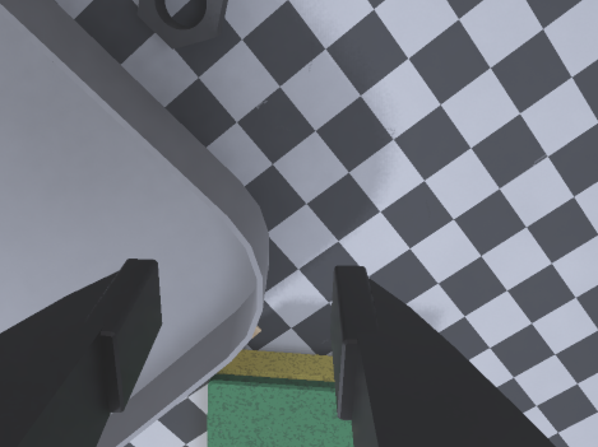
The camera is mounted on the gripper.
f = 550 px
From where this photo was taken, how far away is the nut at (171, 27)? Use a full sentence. The camera sees the nut at (171, 27) at a depth of 7 inches.
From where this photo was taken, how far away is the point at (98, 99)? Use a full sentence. The camera sees the point at (98, 99) at a depth of 6 inches.
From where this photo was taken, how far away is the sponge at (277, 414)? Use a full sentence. The camera sees the sponge at (277, 414) at a depth of 9 inches.
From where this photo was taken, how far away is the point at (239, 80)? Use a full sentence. The camera sees the point at (239, 80) at a depth of 8 inches.
